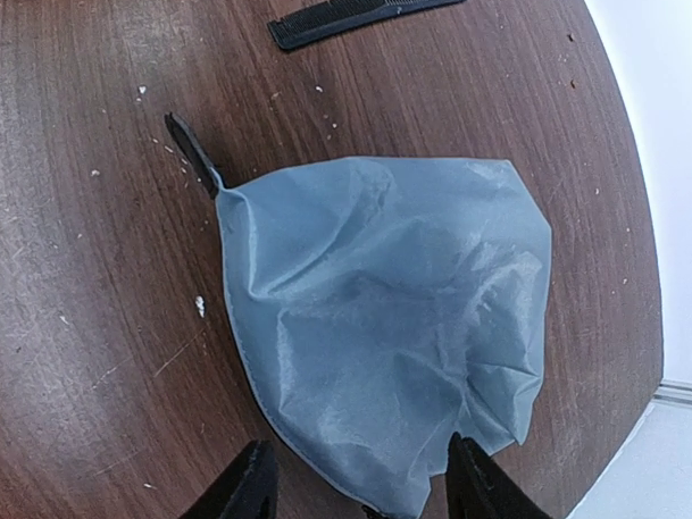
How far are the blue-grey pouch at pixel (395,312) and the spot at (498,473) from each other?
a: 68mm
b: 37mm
a
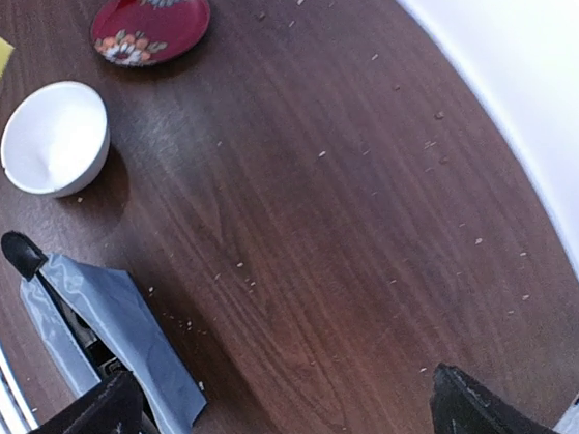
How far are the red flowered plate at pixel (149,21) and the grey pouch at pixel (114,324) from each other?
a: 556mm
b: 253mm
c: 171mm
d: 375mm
d
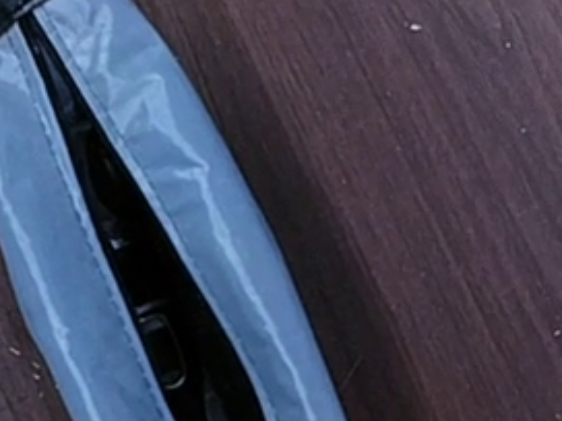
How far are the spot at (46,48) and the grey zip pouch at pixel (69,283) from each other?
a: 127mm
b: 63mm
b
